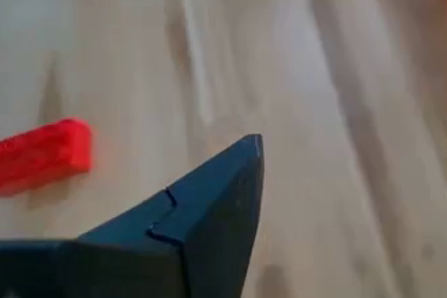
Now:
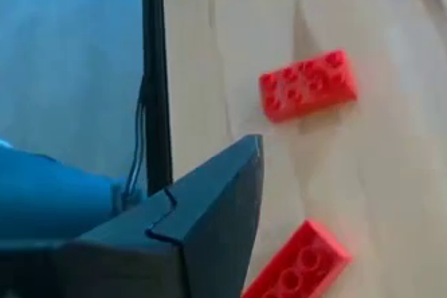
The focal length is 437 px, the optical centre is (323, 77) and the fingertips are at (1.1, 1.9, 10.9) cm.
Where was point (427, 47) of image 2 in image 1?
[169, 118]
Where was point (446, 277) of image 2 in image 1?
out of view
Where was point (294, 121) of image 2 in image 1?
[24, 194]
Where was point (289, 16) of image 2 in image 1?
[41, 76]
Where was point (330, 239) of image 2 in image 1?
out of view
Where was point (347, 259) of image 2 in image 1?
out of view
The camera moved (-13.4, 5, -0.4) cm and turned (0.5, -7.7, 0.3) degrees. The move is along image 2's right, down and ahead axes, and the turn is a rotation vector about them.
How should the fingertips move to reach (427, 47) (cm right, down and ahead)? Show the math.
Same point in image 1: (169, 118)
Lens distortion: small
Corrected for the turn = (169, 118) rotated by (-0.5, 7.7, -0.3) degrees = (233, 121)
Shift in x = 233 − 427 = -194 px
Pixels from centre = 233 − 323 = -90 px
Depth = (focal length × move right − pixels from centre × move ahead) ÷ shift = (437 × (-13.4) − (-90) × (-0.4)) ÷ (-194) = (-5855.8 − 36) ÷ (-194) = -5891.8 ÷ (-194) = 30.4 cm
Right of the camera = (x − centre x) × depth ÷ focal length = (427 − 323) × 30.4 ÷ 437 = 7.2 cm
Down from the camera = (y − centre y) × depth ÷ focal length = (47 − 77) × 30.4 ÷ 437 = -2.1 cm
Offset = (right, down, depth) − fingertips = (7.2, -2.1, 30.4) − (1.1, 1.9, 10.9) = (6.1, -4.0, 19.5) cm
Would closing now pinch that exact spot? no
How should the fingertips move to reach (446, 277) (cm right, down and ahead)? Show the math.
Same point in image 1: out of view, so can't triangulate
Estimated depth ≈ 24.2 cm
Right of the camera ≈ 6.9 cm
Down from the camera ≈ 11.2 cm
Offset = (right, down, depth) − fingertips = (6.9, 11.2, 24.2) − (1.1, 1.9, 10.9) = (5.8, 9.3, 13.3) cm
Would closing now pinch that exact spot? no
